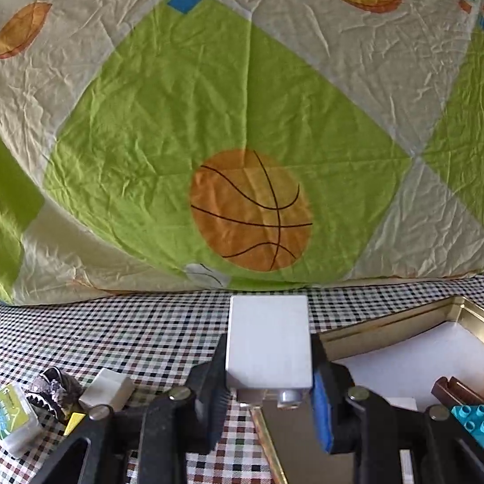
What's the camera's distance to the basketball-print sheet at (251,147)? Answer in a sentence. The distance between the lens and the basketball-print sheet at (251,147) is 30.4 cm.
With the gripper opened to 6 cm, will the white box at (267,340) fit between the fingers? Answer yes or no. Yes.
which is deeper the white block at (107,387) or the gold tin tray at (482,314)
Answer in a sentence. Of the two, the white block at (107,387) and the gold tin tray at (482,314), the farther is the gold tin tray.
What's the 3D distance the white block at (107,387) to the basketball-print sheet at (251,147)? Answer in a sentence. Going straight from the white block at (107,387) to the basketball-print sheet at (251,147) covers 30.6 cm.
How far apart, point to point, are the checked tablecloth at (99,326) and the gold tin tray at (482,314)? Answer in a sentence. distance from the checked tablecloth at (99,326) to the gold tin tray at (482,314) is roughly 51.0 cm
